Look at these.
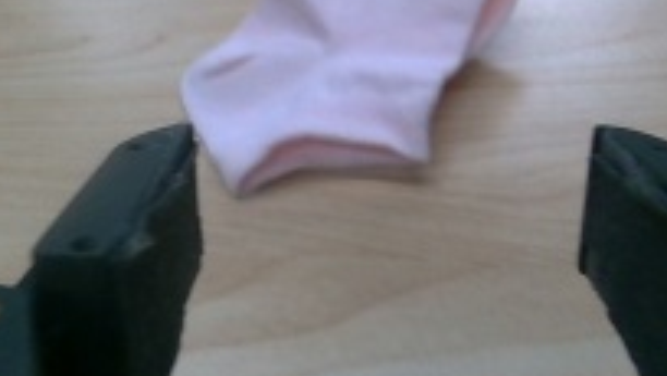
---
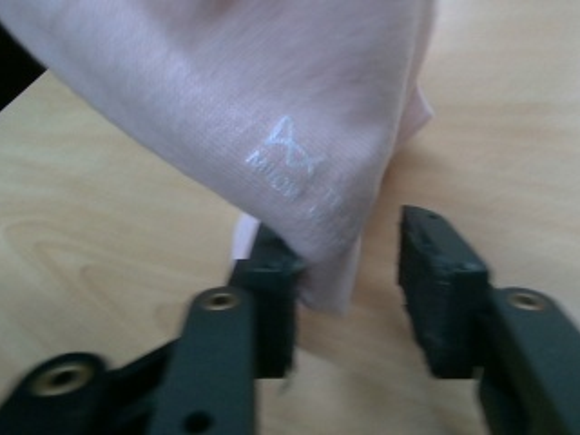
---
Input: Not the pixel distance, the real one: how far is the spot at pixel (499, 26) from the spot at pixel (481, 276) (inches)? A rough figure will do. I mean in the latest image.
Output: 6 in.
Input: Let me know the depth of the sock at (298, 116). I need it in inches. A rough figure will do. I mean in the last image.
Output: 3 in.
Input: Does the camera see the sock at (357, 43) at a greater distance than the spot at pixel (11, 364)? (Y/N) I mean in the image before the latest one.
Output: Y.
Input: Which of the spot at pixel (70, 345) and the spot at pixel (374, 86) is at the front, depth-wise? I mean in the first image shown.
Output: The spot at pixel (70, 345).
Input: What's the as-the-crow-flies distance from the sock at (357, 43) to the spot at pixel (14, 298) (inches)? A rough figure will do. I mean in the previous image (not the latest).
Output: 7 in.
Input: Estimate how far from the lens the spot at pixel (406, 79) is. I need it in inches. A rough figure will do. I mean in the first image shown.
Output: 8 in.
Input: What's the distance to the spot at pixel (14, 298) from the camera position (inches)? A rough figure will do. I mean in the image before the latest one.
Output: 3 in.
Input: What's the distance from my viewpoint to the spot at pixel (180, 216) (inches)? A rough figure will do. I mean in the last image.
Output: 7 in.
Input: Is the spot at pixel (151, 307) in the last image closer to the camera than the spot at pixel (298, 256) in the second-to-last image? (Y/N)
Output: Y.
